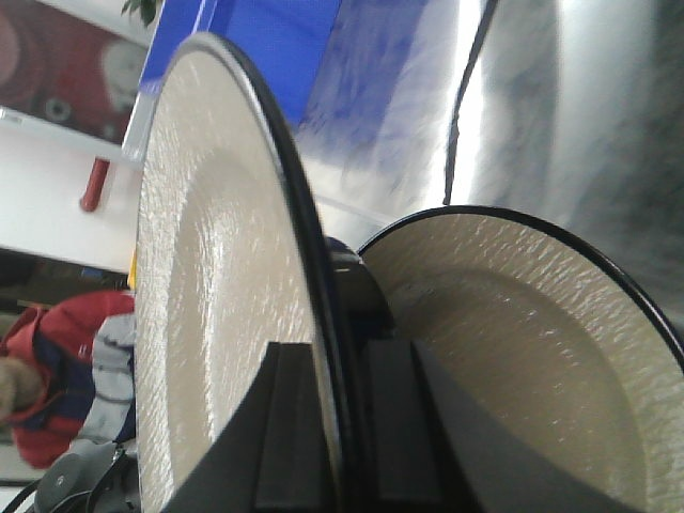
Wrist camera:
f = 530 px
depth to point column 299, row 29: 725 mm
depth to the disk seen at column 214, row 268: 218 mm
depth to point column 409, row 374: 93 mm
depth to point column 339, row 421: 82 mm
